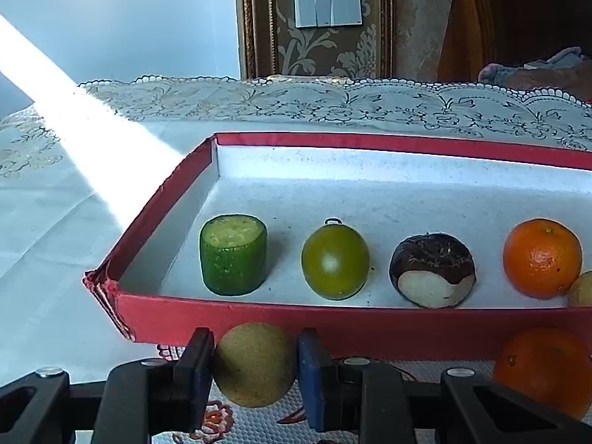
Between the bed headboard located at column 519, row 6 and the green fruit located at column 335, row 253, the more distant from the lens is the bed headboard.
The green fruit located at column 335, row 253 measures 3 centimeters across.
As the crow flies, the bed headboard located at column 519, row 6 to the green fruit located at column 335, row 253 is 139 centimeters.
